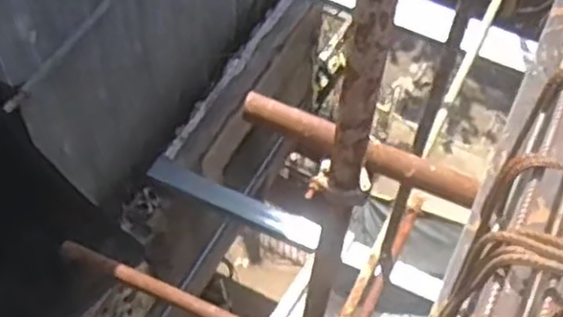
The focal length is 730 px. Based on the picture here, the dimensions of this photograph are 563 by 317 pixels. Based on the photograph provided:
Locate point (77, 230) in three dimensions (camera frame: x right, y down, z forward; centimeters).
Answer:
(-62.6, 22.9, 234.4)

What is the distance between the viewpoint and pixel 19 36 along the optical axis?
201.2 cm

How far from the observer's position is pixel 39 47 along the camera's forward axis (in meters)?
2.125

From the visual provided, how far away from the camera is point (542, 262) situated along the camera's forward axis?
2.184ft

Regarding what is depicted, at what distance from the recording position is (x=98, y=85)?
255.4 centimetres

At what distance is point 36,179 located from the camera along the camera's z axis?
87.37 inches

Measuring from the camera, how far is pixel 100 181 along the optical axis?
9.099ft

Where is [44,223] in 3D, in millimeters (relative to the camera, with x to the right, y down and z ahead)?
(-707, 203, 2293)

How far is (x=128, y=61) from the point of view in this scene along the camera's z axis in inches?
104.98

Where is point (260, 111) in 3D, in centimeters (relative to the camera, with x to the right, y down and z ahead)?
(-2.8, -7.0, 112.8)

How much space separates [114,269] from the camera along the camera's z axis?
2.049 metres

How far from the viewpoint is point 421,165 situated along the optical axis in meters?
1.097
